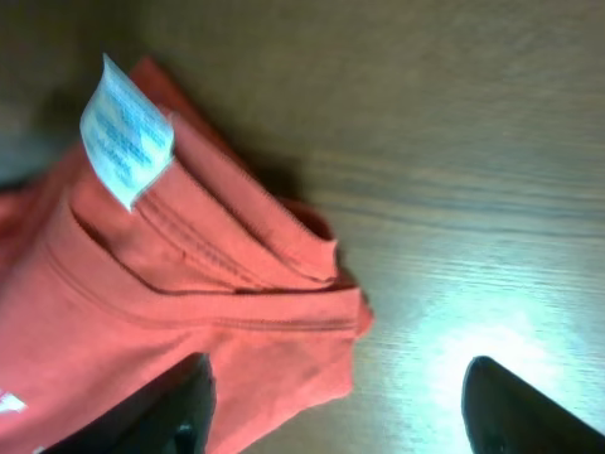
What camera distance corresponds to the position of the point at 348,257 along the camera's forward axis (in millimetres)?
208

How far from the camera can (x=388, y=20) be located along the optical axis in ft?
0.573

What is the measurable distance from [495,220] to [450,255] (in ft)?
0.093

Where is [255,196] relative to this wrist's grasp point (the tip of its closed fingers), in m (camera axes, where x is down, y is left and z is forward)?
(-0.048, 0.028, 0.080)

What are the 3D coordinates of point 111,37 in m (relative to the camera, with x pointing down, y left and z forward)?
(-0.084, 0.084, 0.187)

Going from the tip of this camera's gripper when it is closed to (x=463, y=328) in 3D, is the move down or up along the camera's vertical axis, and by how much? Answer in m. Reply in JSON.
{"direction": "down", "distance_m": 0.021}

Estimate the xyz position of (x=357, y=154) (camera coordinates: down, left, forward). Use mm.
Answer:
(-34, -26, 192)

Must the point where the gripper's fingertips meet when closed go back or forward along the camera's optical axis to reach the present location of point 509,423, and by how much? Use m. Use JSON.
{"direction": "back", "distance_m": 0.025}

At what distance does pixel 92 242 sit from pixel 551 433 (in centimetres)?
16.4

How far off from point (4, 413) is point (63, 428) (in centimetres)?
2.5

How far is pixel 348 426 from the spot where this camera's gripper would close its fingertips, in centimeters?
16.9

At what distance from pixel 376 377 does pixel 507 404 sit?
0.548 feet

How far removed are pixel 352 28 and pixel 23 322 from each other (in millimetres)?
186

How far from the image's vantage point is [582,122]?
17.9cm

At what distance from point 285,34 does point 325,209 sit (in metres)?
0.081

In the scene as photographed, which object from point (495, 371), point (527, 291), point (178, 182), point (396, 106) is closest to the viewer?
point (495, 371)

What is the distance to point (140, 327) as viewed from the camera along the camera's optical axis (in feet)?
0.595

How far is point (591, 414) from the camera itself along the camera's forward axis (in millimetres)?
225

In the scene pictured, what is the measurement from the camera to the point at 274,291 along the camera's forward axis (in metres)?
0.190

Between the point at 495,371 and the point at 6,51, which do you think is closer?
the point at 495,371

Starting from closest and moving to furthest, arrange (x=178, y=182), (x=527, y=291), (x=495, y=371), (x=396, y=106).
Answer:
(x=495, y=371)
(x=178, y=182)
(x=396, y=106)
(x=527, y=291)

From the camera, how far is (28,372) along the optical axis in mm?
185

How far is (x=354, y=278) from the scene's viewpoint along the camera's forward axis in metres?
0.211

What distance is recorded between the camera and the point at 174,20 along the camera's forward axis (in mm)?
183

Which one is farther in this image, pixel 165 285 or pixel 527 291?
pixel 527 291

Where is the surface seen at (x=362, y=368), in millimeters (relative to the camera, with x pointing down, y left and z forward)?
(79, -34, 227)
